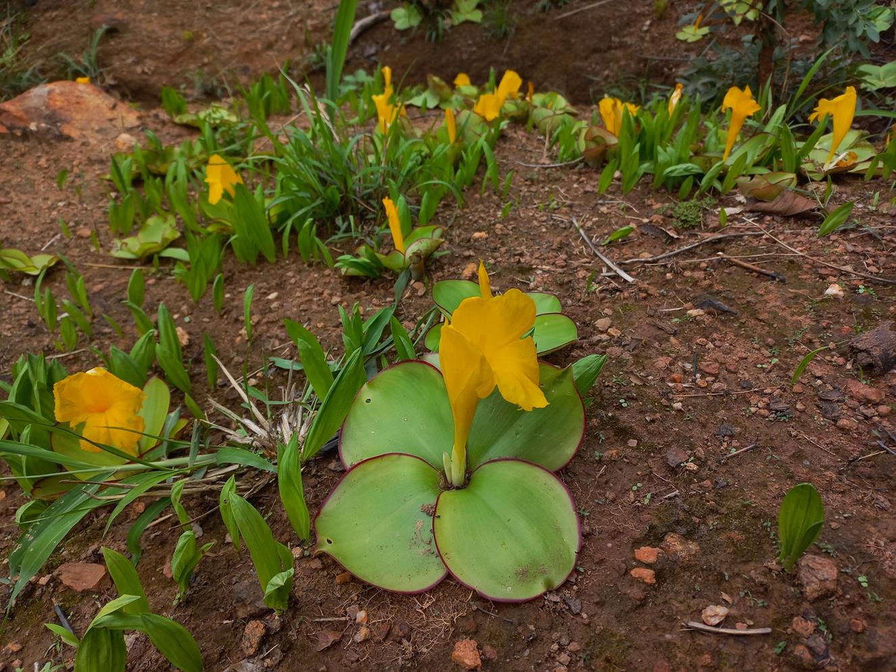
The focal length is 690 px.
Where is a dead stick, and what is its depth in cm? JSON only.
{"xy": [692, 246], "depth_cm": 61.6}
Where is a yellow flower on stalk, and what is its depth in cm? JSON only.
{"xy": [488, 362], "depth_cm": 34.3}
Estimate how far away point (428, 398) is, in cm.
44.9
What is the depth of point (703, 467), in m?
0.426
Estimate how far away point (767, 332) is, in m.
0.511
